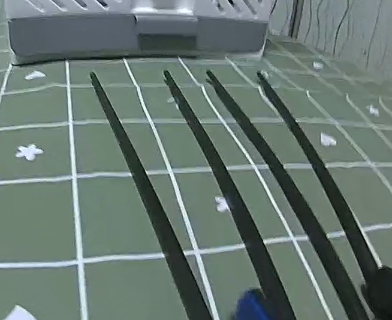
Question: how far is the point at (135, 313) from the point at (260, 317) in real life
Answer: About 0.047 m.

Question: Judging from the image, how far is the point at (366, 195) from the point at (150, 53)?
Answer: About 0.205 m.

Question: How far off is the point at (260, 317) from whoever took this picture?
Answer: About 0.103 m.

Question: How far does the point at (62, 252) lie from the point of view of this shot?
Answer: About 0.137 m.

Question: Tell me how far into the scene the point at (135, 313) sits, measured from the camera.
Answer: About 0.124 m.

